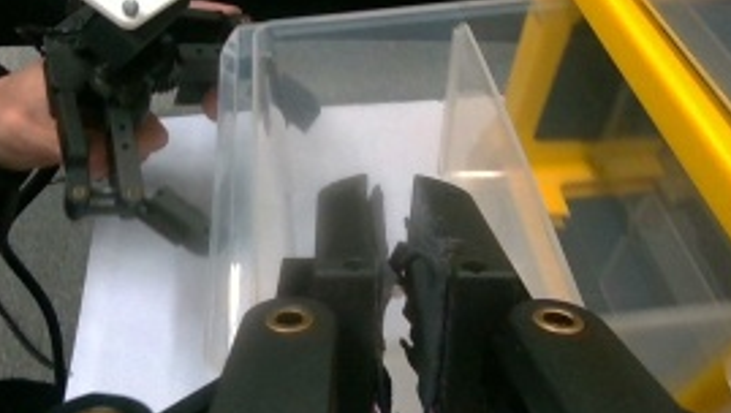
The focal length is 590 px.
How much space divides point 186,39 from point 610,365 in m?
0.281

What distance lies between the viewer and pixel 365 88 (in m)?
0.226

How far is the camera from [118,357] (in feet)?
1.053

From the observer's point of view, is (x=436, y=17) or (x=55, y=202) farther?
(x=55, y=202)

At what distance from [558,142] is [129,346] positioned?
0.250 m

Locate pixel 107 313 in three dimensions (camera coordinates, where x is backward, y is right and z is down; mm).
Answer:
(-338, -151, 63)

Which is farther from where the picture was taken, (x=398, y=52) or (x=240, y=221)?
(x=398, y=52)

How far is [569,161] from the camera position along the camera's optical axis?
26.5 cm

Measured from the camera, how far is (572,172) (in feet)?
0.869

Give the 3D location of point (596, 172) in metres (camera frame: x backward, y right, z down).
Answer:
(-0.267, 0.102, -0.015)

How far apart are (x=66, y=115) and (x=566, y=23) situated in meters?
0.211

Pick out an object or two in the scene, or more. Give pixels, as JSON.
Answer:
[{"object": "clear drawer", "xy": [368, 107]}]

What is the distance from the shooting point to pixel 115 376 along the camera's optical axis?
314 mm

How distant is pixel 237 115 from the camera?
180 millimetres

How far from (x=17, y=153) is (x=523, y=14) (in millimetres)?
271

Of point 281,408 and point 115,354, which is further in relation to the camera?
point 115,354

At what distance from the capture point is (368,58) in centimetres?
21.7

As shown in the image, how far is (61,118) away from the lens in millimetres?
256
